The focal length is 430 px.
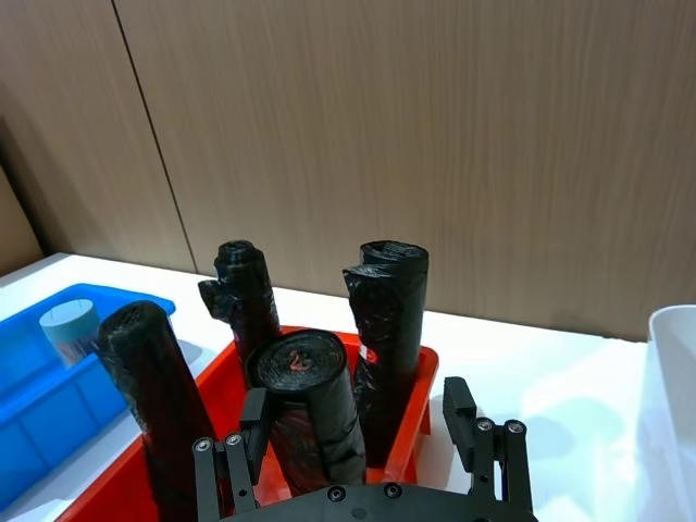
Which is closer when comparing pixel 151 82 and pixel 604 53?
pixel 604 53

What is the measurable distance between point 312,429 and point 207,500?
70 mm

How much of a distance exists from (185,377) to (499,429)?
0.19 metres

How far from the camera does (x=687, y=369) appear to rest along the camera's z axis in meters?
0.28

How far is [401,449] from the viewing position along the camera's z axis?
0.26 meters

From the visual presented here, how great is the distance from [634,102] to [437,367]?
0.850 feet

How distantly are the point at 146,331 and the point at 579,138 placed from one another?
364 mm

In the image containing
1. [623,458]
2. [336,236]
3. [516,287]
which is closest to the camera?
[623,458]

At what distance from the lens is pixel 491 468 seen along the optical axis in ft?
0.41

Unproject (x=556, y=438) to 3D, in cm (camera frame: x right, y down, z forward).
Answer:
(16.5, 13.9, 33.2)

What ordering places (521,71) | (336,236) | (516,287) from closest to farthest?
(521,71) → (516,287) → (336,236)

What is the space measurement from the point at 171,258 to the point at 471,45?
0.55 m

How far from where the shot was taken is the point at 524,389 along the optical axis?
38.2cm

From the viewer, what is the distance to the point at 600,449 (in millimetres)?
318

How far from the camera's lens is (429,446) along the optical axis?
1.120 feet

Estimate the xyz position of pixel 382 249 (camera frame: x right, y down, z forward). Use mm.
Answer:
(25, -8, 297)

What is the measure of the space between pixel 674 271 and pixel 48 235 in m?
1.01

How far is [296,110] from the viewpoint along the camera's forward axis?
1.562 feet

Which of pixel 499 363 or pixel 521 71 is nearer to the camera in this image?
pixel 521 71

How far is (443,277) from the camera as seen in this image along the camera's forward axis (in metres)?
0.49

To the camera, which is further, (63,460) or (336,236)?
(336,236)

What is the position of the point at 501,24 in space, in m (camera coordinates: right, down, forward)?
(0.129, -0.197, 0.352)

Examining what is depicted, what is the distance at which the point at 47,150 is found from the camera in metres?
0.72
